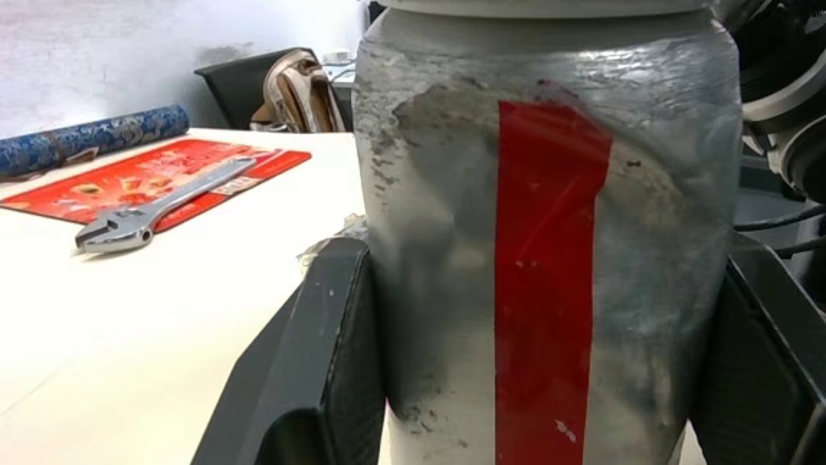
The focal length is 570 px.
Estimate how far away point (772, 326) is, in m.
0.064
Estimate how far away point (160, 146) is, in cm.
78.4
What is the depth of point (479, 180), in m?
0.063
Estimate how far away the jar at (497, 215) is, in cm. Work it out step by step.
Real size: about 4.5 cm
Edge pixels: (367, 215), (731, 215)
Size in pixels = 731 - 367 = 364 px
Depth = focal length * real size / size in pixels = 570 * 4.5 / 364 = 7.0 cm
